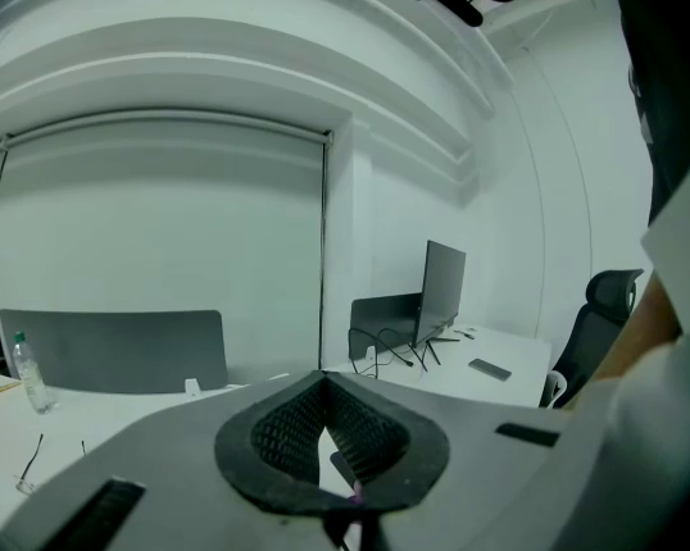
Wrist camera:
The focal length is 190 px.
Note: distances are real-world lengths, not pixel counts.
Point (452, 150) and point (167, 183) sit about 172.3 cm from each other.
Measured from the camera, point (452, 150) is 120.9 cm away.
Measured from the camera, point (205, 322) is 42.2 cm away.
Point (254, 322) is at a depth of 75.0 cm.
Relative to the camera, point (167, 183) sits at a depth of 51.8 cm.
